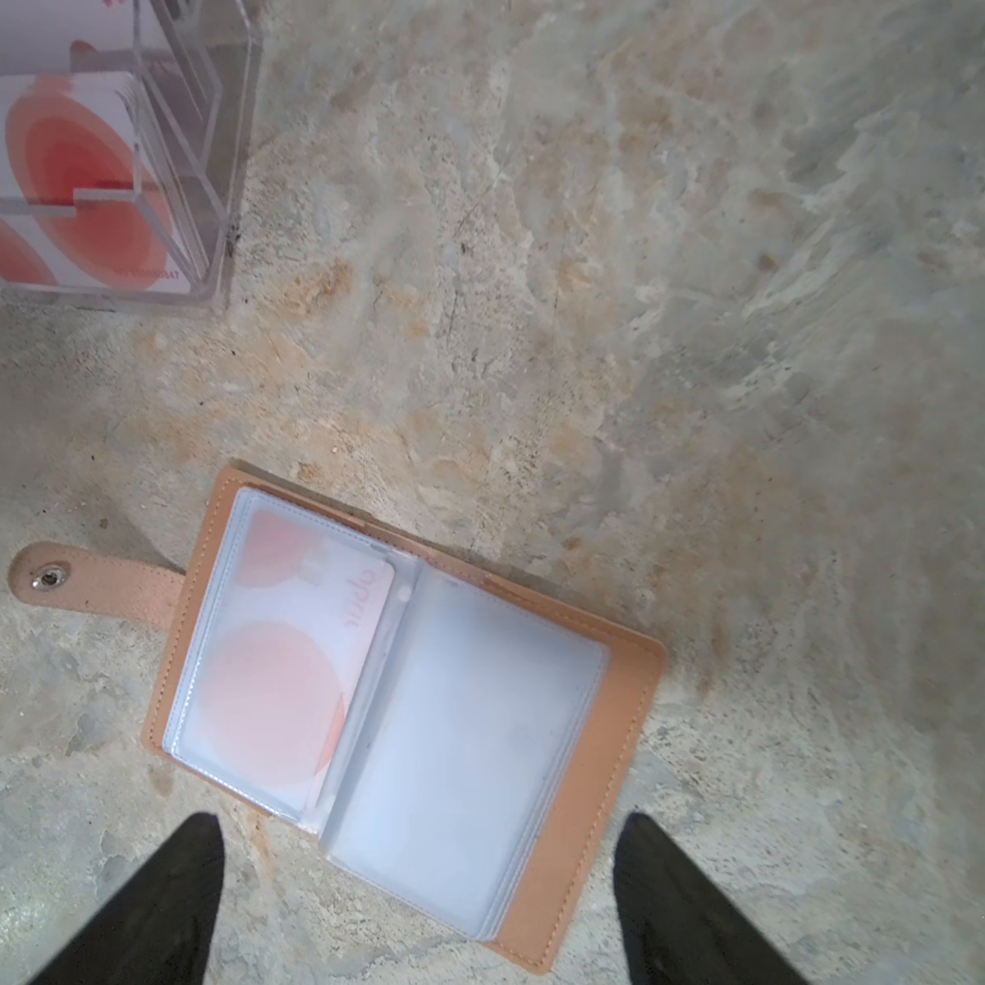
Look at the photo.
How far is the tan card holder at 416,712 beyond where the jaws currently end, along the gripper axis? 7.3 cm.
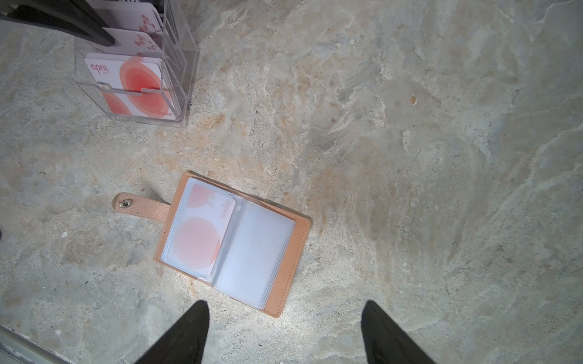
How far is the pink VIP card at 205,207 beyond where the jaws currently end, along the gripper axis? 14.4 cm.
